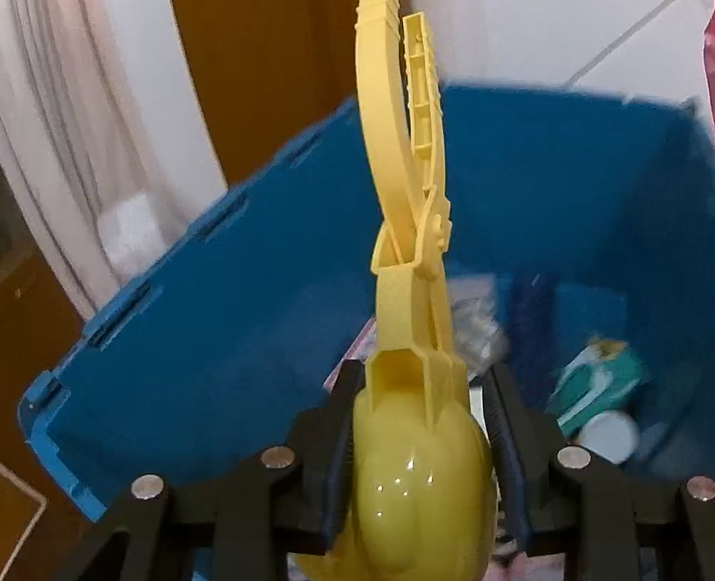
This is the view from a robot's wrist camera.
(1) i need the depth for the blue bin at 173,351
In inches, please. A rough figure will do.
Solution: The depth is 12 in.
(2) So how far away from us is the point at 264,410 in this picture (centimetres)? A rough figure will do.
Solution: The depth is 40 cm.
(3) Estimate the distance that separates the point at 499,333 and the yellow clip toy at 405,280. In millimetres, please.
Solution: They're about 431 mm apart.
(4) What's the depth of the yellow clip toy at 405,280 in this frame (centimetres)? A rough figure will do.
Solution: About 9 cm.
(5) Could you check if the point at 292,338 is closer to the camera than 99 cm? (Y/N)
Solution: Y
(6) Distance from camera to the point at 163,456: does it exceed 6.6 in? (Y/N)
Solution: Y
